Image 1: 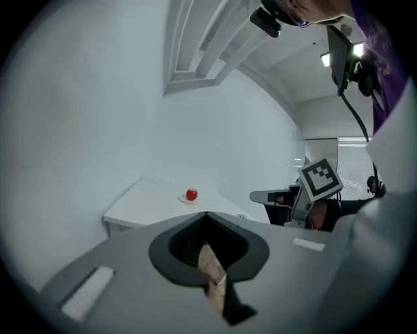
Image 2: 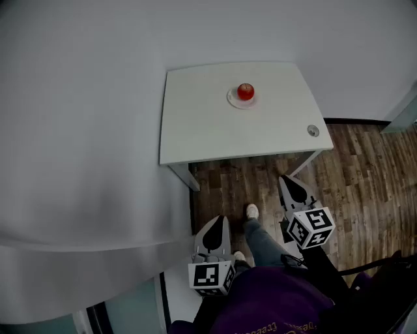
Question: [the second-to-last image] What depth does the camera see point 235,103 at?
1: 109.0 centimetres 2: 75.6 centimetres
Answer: 1

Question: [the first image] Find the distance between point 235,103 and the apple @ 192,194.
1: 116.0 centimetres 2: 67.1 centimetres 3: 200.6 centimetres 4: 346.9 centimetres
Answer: 1

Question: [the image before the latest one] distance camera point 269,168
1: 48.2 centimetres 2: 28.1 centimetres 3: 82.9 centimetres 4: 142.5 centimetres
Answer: 4

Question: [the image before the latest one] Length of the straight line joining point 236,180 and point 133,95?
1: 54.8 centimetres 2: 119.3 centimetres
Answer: 2

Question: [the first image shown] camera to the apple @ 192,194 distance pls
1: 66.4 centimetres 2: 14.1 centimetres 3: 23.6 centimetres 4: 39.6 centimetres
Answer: 1

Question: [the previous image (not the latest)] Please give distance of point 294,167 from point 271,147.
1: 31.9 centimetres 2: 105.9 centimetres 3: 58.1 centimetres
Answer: 2

